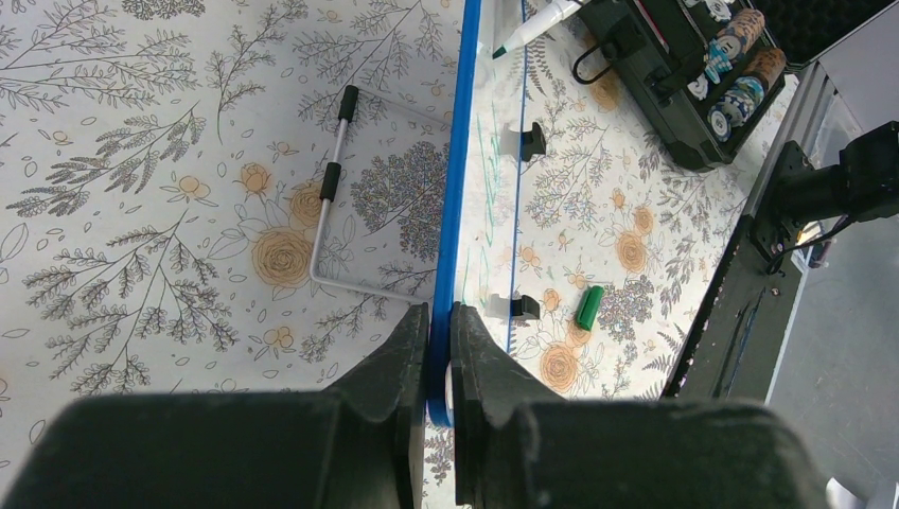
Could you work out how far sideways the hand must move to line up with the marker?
3.8 cm right
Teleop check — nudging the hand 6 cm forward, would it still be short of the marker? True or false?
true
